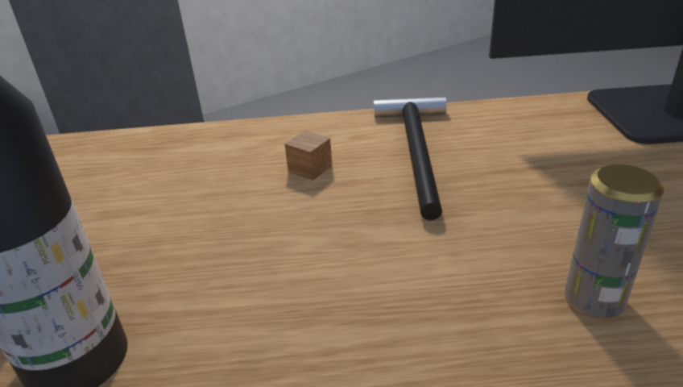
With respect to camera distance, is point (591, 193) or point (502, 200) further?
point (502, 200)

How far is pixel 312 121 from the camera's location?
2.802 feet

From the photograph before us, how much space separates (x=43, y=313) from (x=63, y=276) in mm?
31

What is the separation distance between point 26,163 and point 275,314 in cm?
25.3

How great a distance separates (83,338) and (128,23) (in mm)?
1800

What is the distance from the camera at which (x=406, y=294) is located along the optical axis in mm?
527

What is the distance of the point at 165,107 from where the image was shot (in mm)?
2162

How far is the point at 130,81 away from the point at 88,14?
273 millimetres

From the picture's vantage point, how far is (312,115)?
0.871m

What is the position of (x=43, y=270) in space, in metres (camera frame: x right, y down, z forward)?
(-0.211, 0.055, 0.386)

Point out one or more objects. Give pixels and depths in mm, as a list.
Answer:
- hammer [417, 146]: 717 mm
- block [308, 155]: 690 mm
- can [612, 239]: 438 mm

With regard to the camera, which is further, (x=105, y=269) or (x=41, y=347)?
(x=105, y=269)

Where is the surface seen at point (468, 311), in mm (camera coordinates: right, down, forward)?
(118, 109, 505)

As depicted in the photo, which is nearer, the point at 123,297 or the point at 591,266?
the point at 591,266

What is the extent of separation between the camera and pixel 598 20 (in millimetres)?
722

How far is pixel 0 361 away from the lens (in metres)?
0.486

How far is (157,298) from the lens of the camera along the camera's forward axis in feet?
1.778

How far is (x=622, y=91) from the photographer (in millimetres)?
859
